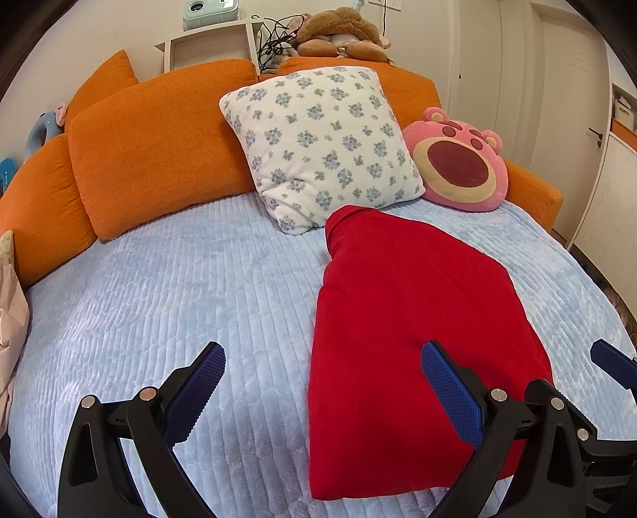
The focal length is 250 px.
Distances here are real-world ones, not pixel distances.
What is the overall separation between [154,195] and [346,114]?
1.670ft

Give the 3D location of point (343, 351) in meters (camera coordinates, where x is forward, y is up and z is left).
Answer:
(0.228, -0.074, -0.021)

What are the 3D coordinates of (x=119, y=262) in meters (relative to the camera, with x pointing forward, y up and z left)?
(0.452, 0.030, 0.502)

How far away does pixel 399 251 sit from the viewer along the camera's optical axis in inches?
10.85

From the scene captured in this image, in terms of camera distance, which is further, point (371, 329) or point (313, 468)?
point (371, 329)

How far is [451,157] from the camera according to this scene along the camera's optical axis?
49.0 centimetres

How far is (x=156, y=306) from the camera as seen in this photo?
0.36 meters

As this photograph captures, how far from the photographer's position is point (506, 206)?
0.52m

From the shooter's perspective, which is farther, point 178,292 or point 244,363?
point 178,292

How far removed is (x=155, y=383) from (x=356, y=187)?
49.6 cm

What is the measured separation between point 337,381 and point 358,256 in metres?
0.14

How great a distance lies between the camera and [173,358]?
282 mm

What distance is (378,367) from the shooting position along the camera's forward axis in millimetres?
209

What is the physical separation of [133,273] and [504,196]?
95.0 cm

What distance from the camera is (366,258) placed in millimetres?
280

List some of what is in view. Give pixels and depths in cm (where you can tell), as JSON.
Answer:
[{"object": "pale blue bed cover", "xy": [167, 303], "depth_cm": 36.3}, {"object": "white floral pillow", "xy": [323, 148], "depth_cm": 43.8}, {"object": "pale pink cloth", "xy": [10, 319]}, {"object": "pink bear cushion", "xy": [458, 167], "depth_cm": 49.3}, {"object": "red garment", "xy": [402, 315], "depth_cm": 23.2}]

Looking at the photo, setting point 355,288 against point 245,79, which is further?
point 245,79

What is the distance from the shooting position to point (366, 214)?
1.074 feet
